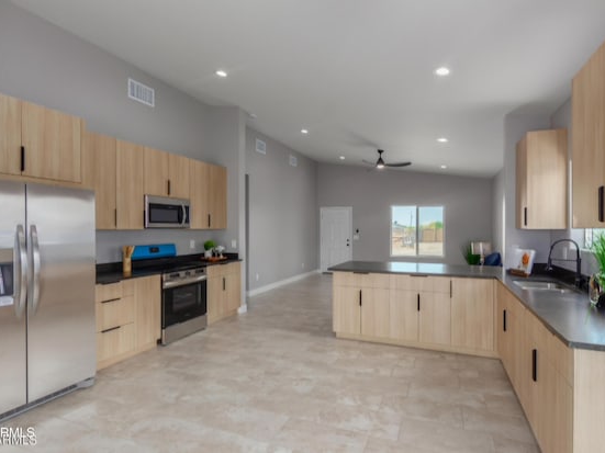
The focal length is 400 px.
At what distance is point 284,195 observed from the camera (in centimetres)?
922

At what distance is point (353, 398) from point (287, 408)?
22.2 inches

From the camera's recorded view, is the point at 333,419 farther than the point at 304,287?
No

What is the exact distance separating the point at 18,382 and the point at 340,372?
104 inches

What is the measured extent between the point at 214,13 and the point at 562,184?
12.0 ft

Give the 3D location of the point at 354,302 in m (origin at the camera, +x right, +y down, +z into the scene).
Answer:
(0.62, 0.91, 4.75)

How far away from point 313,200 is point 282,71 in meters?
6.71

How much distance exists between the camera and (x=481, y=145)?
6.53 metres

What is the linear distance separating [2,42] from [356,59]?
324 cm

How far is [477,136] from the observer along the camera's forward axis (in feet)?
19.7

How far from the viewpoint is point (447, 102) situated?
4.59m

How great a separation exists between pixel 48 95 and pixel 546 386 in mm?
4881

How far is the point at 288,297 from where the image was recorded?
7521 mm

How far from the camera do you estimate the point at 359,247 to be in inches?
432

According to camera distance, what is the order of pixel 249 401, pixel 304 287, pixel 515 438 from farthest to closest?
pixel 304 287 > pixel 249 401 > pixel 515 438

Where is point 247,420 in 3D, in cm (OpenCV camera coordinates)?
(-41, 145, 295)

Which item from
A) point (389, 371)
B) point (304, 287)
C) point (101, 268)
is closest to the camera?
point (389, 371)

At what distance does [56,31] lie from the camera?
13.3ft

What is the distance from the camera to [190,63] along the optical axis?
4.63 metres

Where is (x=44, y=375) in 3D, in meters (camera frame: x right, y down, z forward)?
(-2.02, 1.17, 3.14)

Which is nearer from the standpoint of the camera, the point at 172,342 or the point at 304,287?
the point at 172,342

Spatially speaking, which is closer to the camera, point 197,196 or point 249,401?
point 249,401

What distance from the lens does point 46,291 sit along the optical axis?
316 cm
